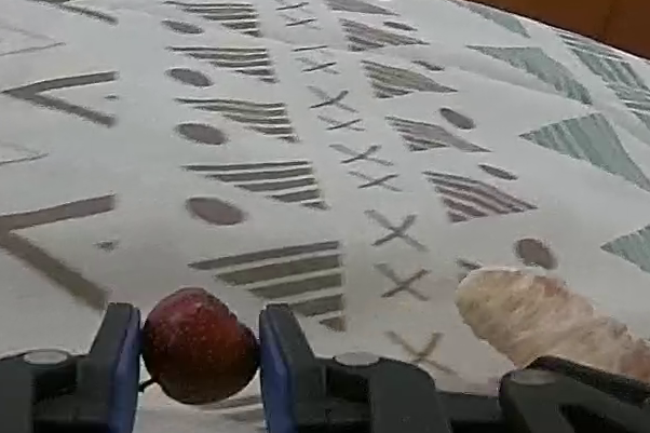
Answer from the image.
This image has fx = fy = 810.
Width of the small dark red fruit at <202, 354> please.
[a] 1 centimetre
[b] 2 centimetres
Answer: b
